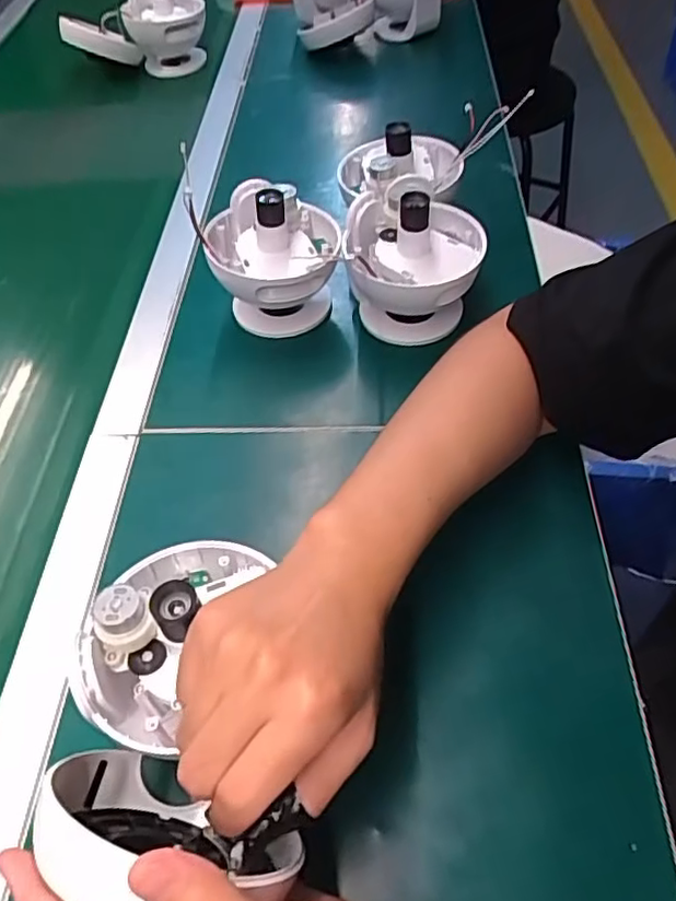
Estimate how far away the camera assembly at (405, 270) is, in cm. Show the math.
Edges: (413, 175), (413, 346)
Real size ≈ 15.0 cm
Size in the image = 346 − 175 = 171 px
Focal length ≈ 660 px
Distance = focal length × real size ÷ size in the image = 660 × 15.0 ÷ 171 = 57.9 cm
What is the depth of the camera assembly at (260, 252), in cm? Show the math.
Edges: (183, 141), (281, 339)
Real size ≈ 19.7 cm
Size in the image = √((281 − 183)² + (339 − 141)²) = 221 px
Distance = focal length × real size ÷ size in the image = 660 × 19.7 ÷ 221 = 58.8 cm
